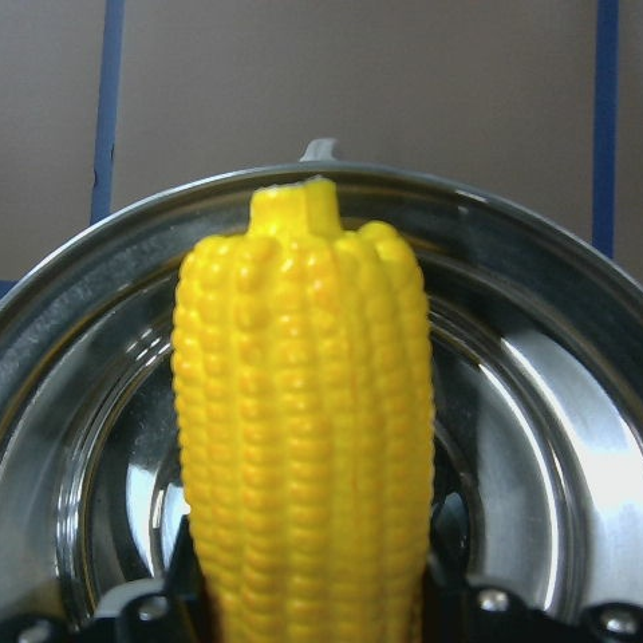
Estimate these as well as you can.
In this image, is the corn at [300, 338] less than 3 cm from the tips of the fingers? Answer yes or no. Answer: No.
